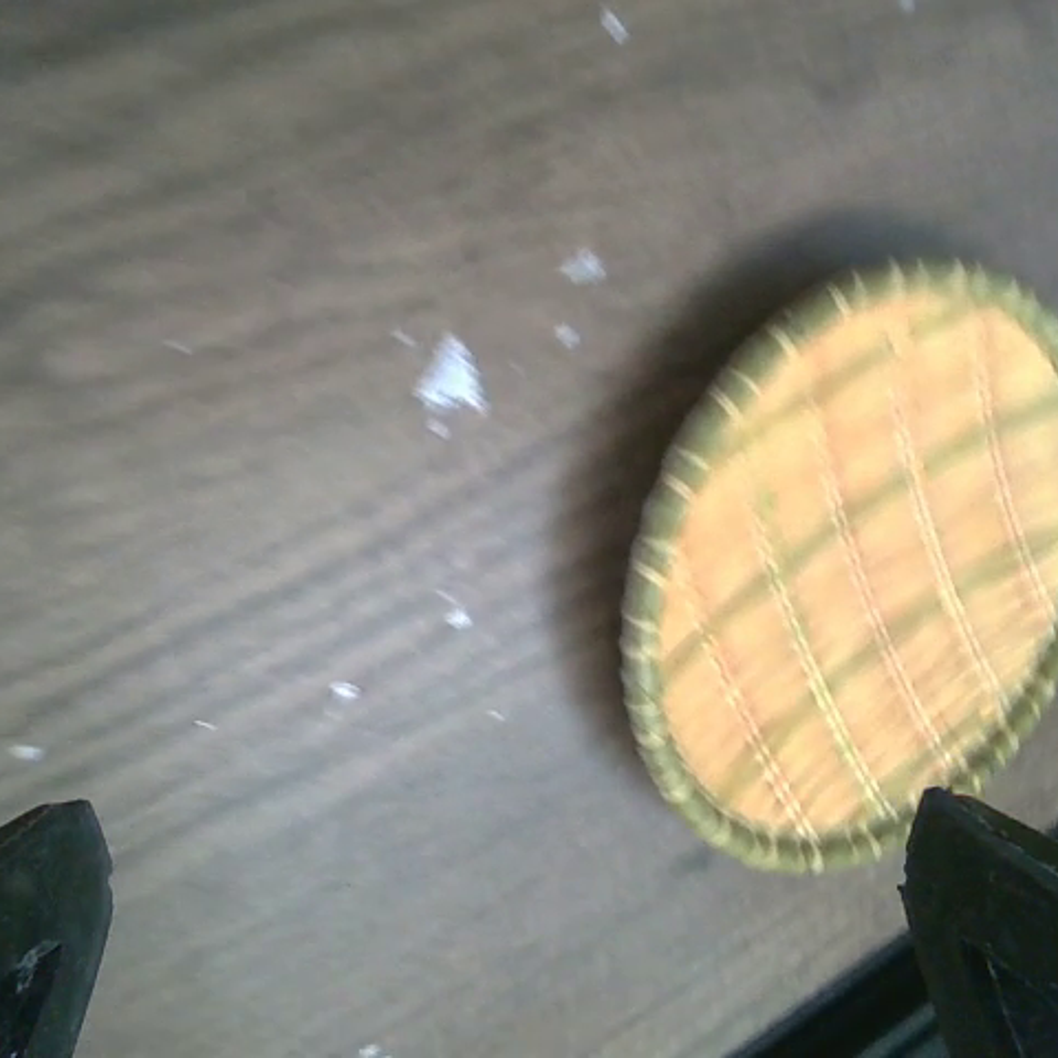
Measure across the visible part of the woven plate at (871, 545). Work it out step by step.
Physical size: about 17.2 cm
Opposite edges: (724, 847), (1007, 281)
Apparent size = sqrt((1007 - 724)^2 + (847 - 281)^2) = 633 px
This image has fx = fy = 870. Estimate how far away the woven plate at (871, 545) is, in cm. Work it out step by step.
Depth = focal length * physical size / apparent size = 870 * 17.2 / 633 = 23.6 cm
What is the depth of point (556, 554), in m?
0.223
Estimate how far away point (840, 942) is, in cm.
31.0
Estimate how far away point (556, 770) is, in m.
0.240
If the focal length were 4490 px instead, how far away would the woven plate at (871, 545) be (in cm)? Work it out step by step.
Depth = focal length * physical size / apparent size = 4490 * 17.2 / 633 = 122.0 cm
